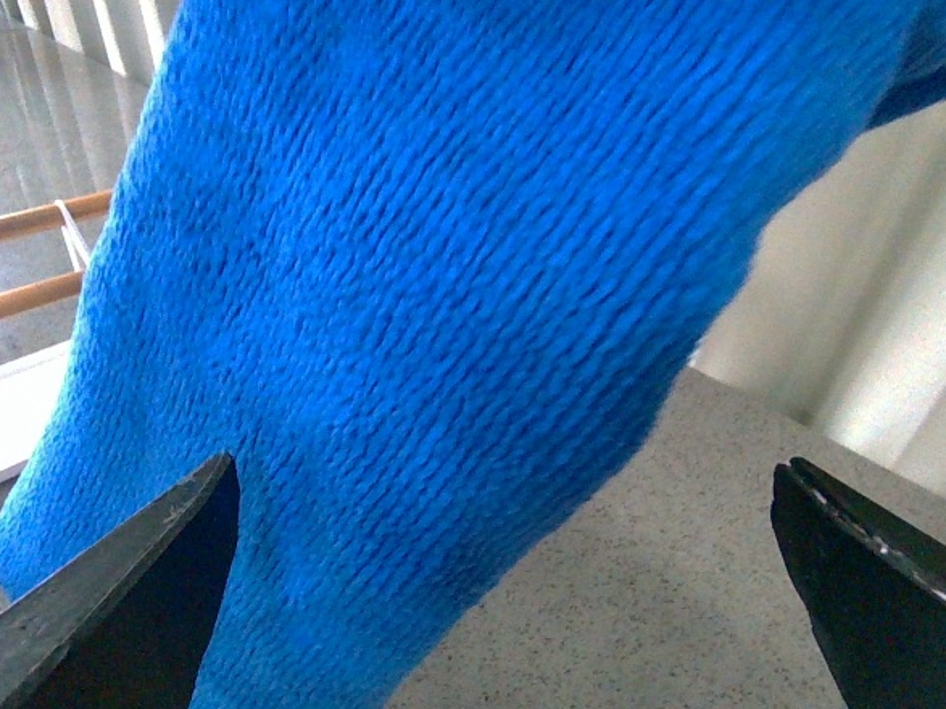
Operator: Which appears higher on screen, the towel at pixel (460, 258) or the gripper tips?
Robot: the towel at pixel (460, 258)
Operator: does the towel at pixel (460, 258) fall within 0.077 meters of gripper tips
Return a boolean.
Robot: true
